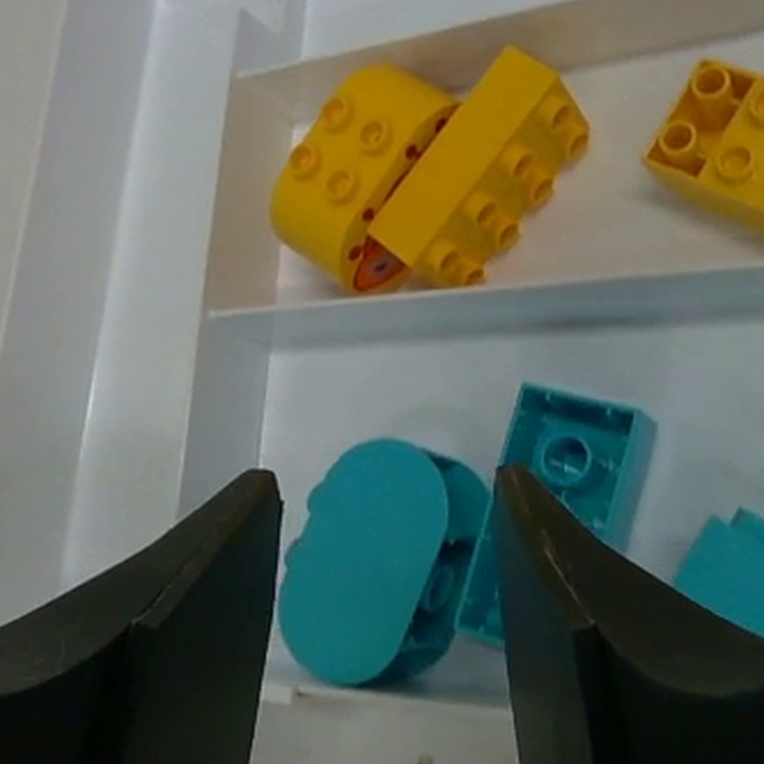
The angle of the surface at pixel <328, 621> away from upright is 89°.
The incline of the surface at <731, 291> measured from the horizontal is 87°.
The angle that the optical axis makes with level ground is 57°.
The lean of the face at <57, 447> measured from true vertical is 0°.
